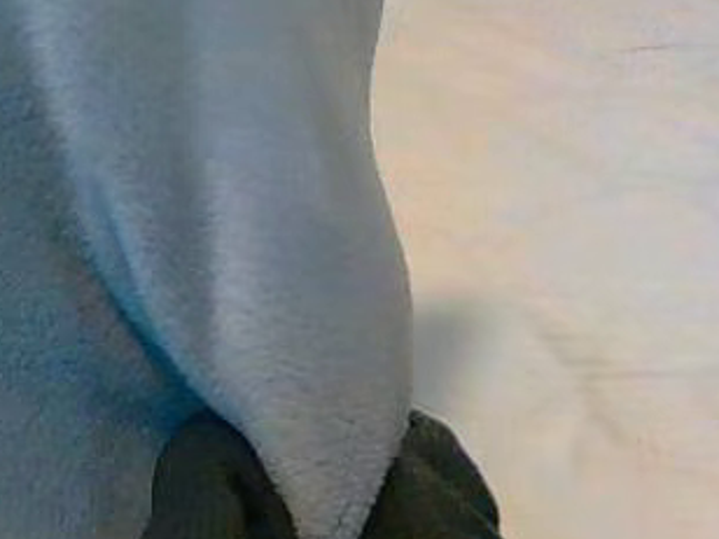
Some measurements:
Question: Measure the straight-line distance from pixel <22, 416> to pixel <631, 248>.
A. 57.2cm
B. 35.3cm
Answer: B

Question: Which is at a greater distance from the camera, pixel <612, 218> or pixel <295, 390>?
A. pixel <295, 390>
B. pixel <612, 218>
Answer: B

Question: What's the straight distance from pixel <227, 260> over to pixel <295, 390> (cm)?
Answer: 1.5cm

